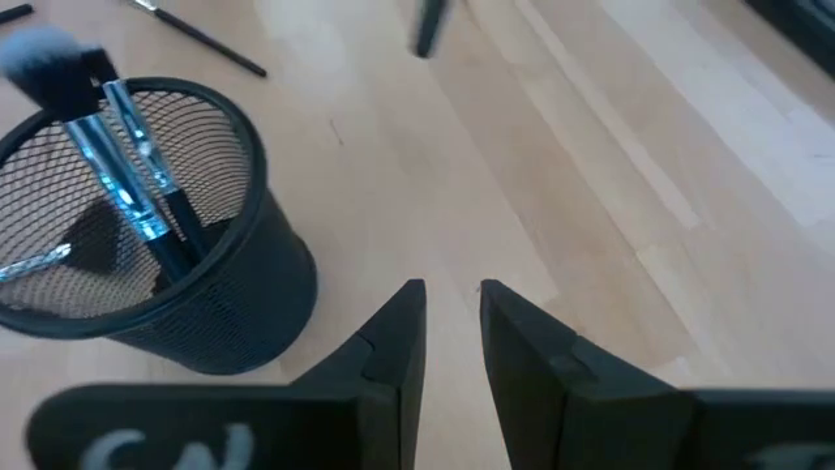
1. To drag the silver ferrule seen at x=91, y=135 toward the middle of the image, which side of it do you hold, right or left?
Right.
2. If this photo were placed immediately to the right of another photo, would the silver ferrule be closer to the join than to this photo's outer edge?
Yes.
